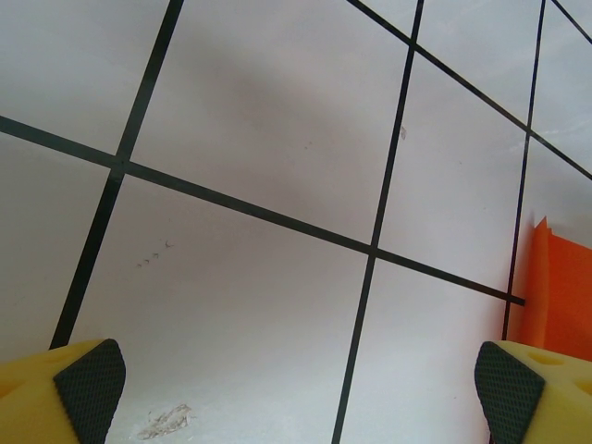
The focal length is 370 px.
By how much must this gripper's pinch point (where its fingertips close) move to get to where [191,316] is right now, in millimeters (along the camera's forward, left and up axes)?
(21, 33, 5)

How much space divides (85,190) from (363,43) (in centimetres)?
12.3

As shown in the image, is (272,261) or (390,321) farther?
(390,321)

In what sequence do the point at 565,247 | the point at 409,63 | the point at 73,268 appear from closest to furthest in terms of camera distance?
1. the point at 73,268
2. the point at 409,63
3. the point at 565,247

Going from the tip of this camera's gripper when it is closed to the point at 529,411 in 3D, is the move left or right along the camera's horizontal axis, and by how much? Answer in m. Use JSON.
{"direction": "right", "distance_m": 0.047}

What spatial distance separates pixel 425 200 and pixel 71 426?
15.2 centimetres

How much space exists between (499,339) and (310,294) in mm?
125

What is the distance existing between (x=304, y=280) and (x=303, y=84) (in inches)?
2.92

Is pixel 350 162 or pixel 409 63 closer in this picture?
pixel 350 162

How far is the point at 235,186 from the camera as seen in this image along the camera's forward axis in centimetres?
12.4

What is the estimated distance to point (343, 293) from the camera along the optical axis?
0.470ft

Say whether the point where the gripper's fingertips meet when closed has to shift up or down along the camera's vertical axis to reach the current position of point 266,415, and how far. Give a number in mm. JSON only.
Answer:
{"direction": "down", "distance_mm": 32}

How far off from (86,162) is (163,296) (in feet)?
0.146

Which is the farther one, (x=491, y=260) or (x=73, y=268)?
(x=491, y=260)

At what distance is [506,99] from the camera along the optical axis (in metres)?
0.206

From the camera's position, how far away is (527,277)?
207 mm

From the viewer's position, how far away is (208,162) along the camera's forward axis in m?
0.120

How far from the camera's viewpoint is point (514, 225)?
204mm

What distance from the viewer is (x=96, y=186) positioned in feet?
0.339

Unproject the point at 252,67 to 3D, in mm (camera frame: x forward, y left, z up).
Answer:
(129, 15, 56)

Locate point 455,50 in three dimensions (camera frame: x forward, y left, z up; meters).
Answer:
(0.186, -0.083, 0.089)

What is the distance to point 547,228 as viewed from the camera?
0.214m

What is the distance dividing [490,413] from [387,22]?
0.512ft

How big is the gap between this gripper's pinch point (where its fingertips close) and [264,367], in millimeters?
37

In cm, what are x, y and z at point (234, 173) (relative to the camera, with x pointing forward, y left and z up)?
(12.4, 2.0, 1.7)

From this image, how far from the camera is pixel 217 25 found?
0.406 ft

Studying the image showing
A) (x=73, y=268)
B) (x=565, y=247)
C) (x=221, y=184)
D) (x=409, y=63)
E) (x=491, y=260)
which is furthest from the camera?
(x=565, y=247)
